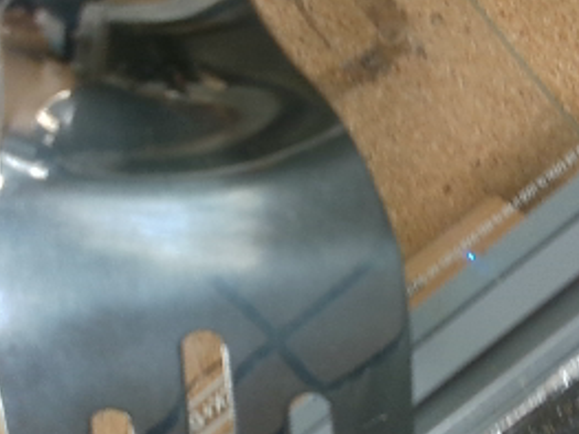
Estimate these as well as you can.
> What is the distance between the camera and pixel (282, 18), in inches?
It's 9.3 inches away.
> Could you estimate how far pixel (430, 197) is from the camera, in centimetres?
Maybe 26.1 centimetres.
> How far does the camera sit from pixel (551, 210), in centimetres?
Estimated at 19.5 centimetres.
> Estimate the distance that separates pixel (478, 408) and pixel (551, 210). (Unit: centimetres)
Estimated: 6.1 centimetres.
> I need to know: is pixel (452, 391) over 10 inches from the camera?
No.
